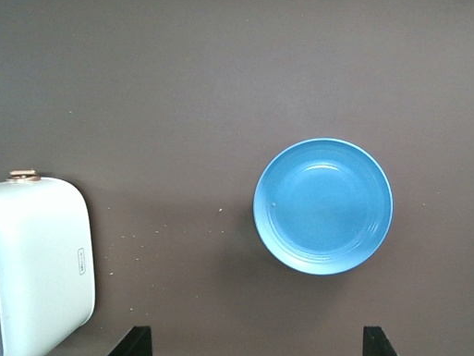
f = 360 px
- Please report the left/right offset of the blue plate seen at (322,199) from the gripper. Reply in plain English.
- Centering the tool tip on the blue plate seen at (322,199) calls for a sideways translation of 7.0 centimetres to the right.
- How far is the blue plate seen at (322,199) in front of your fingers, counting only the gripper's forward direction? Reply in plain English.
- In the gripper's forward direction, the gap from the tips to the blue plate seen at (322,199) measures 36.7 centimetres.
